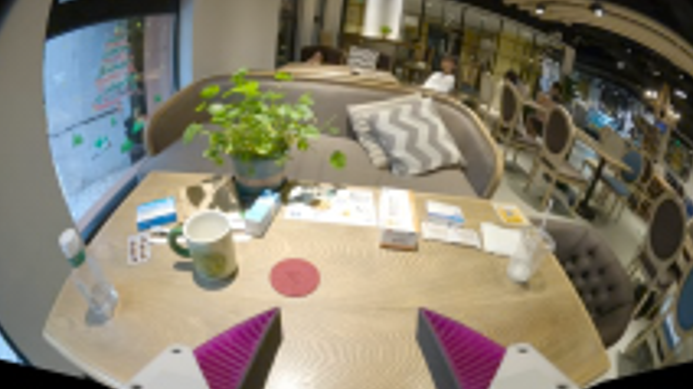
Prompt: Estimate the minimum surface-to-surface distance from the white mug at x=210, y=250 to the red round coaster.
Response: Roughly 64mm.

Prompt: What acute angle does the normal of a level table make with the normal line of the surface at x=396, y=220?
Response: Roughly 4°.

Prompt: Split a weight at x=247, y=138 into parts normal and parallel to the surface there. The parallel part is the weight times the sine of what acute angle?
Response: Roughly 65°.

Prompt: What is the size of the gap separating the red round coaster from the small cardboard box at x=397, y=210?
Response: Roughly 144mm.

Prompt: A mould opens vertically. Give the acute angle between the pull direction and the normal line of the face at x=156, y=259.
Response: Roughly 0°.

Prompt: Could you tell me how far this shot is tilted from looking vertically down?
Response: Roughly 58°.

